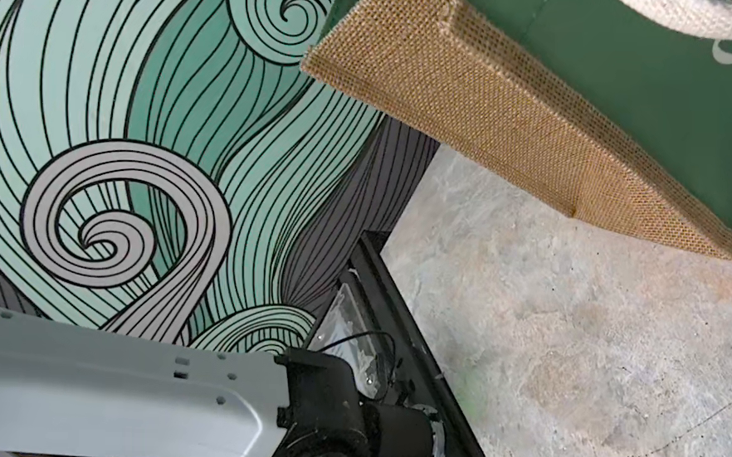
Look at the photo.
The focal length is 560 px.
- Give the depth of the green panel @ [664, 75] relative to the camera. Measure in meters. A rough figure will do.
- 0.22 meters
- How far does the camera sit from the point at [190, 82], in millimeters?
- 641 millimeters
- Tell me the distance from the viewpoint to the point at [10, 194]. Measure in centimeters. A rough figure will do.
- 65 centimeters
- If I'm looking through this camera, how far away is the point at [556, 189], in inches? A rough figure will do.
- 15 inches
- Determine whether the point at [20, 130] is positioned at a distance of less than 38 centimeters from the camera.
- no
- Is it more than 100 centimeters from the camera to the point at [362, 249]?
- no
